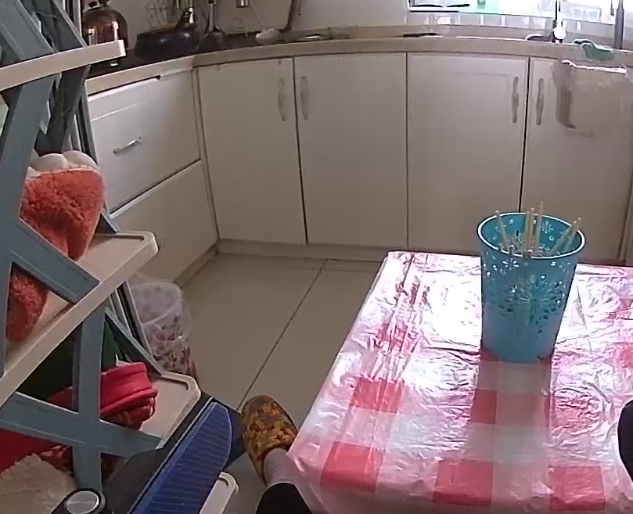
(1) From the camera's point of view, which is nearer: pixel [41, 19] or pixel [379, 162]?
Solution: pixel [41, 19]
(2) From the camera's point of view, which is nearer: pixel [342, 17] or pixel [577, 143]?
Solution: pixel [577, 143]
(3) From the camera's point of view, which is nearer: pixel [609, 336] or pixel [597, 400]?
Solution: pixel [597, 400]
